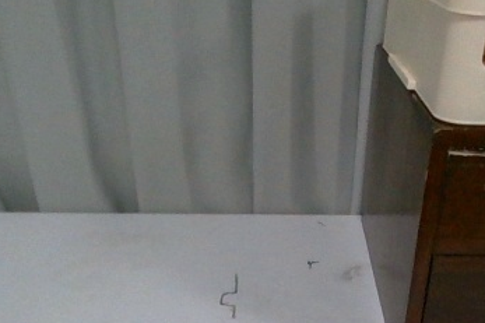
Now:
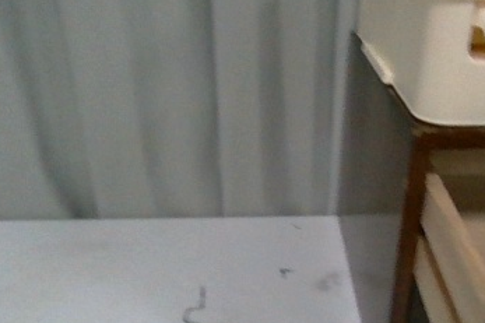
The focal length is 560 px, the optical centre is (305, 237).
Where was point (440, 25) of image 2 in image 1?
[458, 39]
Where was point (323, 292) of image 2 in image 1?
[347, 282]
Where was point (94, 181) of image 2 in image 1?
[137, 177]
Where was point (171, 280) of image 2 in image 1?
[207, 267]
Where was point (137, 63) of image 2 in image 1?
[182, 70]
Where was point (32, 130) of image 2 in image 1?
[84, 129]
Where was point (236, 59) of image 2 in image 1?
[272, 68]
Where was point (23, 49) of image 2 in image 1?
[80, 56]
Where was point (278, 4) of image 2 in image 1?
[312, 19]
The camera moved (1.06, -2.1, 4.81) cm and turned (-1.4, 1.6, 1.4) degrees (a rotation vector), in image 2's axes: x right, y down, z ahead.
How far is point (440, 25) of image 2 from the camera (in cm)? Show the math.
Same point in image 1: (458, 39)
Lens distortion: small
Without the rotation = (458, 39) rotated by (1.4, -1.6, -1.4) degrees = (438, 21)
Disparity in y = 21 - 25 = -4 px, too small to triangulate
Depth by eye ≈ 29.2 cm
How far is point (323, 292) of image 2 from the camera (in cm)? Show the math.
Same point in image 1: (347, 282)
Lens distortion: small
Without the rotation = (347, 282) rotated by (1.4, -1.6, -1.4) degrees = (332, 267)
Disparity in y = 267 - 292 = -25 px
Pixels from centre = 267 - 237 = 30 px
Depth = (focal length · move down - pixels from centre · move ahead) / disparity = (560 · (-2.1) - 30 · 4.81) / (-25) = (-1176 - 144.3) / (-25) = -1320.3 / (-25) = 52.8 cm
